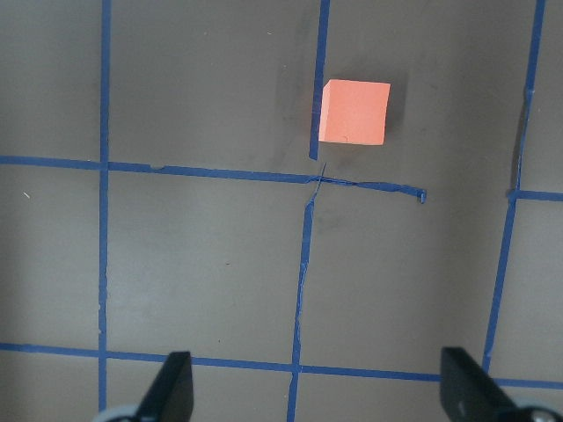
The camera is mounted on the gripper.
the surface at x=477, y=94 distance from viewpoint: 462 millimetres.
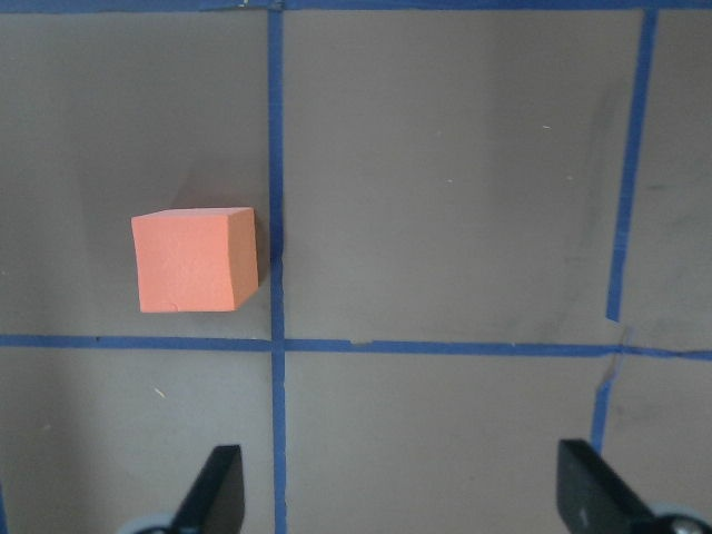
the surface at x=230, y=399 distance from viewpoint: 401 millimetres.
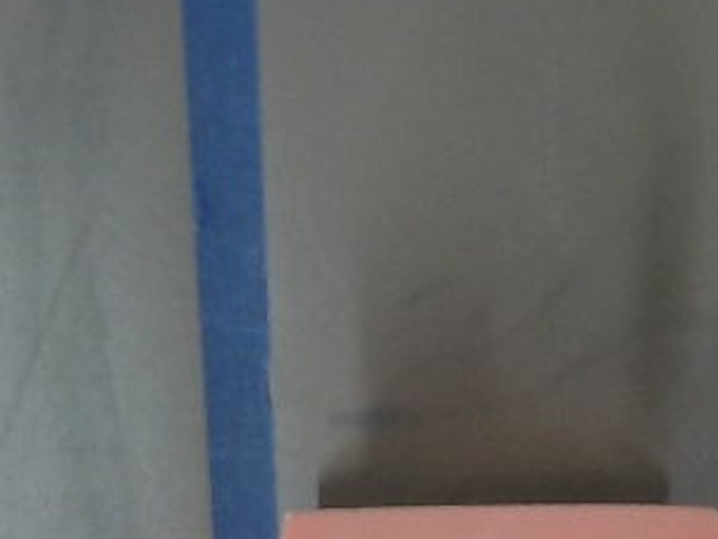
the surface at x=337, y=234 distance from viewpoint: 159 millimetres.
